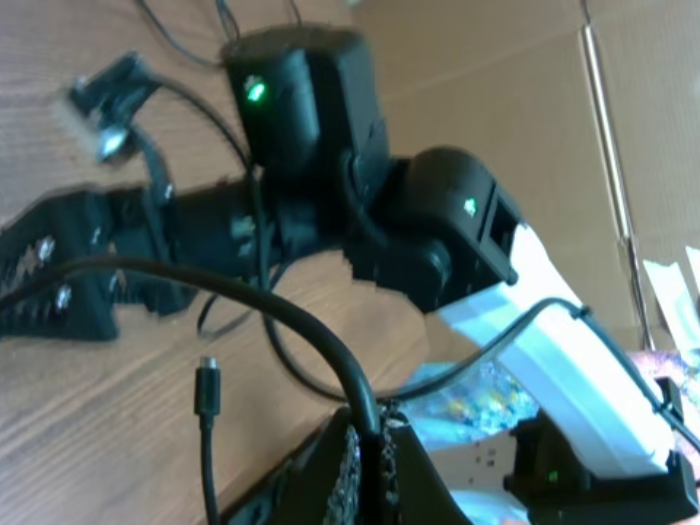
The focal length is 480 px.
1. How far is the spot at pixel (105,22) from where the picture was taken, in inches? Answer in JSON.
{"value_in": 20.6}
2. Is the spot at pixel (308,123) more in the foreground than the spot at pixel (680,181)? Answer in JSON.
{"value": true}
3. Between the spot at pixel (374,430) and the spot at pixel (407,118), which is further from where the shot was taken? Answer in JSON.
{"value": "spot at pixel (407,118)"}
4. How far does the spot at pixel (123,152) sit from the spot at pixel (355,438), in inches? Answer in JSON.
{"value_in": 9.4}
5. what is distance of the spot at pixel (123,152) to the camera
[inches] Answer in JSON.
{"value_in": 10.4}
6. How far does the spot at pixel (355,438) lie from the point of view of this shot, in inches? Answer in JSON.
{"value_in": 3.1}
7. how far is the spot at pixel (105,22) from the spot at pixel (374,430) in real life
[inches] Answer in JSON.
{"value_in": 23.2}
